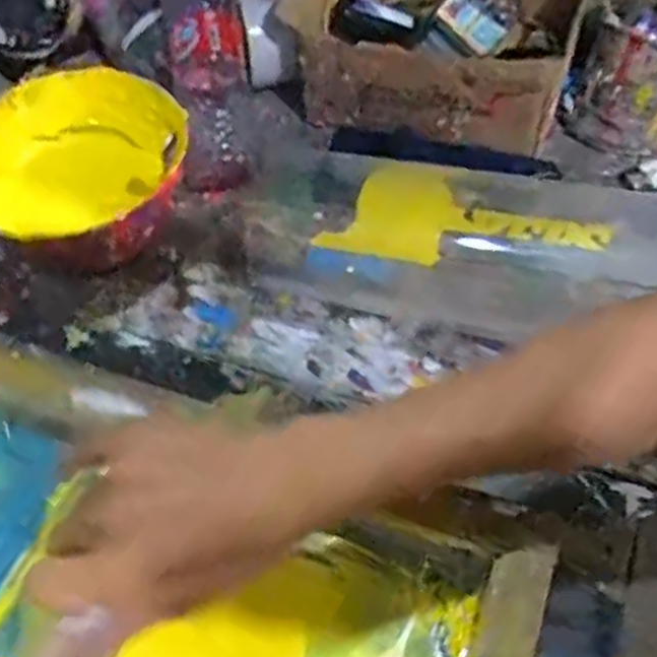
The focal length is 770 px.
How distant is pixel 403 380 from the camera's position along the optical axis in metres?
0.53

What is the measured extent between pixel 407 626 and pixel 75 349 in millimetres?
305

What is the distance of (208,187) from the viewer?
0.64 meters

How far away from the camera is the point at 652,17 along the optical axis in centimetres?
63.4

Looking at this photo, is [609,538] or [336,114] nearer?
[609,538]

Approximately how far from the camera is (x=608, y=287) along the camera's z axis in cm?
55.9

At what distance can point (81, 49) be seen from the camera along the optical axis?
750 millimetres

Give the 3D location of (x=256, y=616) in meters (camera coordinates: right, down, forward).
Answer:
(-0.040, 0.160, 0.419)

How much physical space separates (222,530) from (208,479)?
0.99 inches

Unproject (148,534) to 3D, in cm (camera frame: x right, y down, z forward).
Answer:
(-7.8, 9.0, 32.9)

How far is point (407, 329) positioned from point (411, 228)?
0.330 feet

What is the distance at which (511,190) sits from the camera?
1.870ft

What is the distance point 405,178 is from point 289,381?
17.7cm

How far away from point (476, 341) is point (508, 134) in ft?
0.63

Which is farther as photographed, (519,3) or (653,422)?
(519,3)

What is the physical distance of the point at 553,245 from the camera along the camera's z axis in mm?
578

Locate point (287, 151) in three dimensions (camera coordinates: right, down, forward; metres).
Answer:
(-0.031, -0.134, 0.594)

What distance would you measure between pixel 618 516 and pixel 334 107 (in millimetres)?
383

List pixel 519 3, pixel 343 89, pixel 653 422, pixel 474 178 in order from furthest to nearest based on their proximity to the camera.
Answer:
1. pixel 519 3
2. pixel 343 89
3. pixel 474 178
4. pixel 653 422

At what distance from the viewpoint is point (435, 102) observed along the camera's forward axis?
2.037ft

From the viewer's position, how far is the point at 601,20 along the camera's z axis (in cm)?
63.3

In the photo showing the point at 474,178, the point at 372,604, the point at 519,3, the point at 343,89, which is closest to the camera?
the point at 372,604

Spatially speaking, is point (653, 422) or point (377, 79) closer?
point (653, 422)
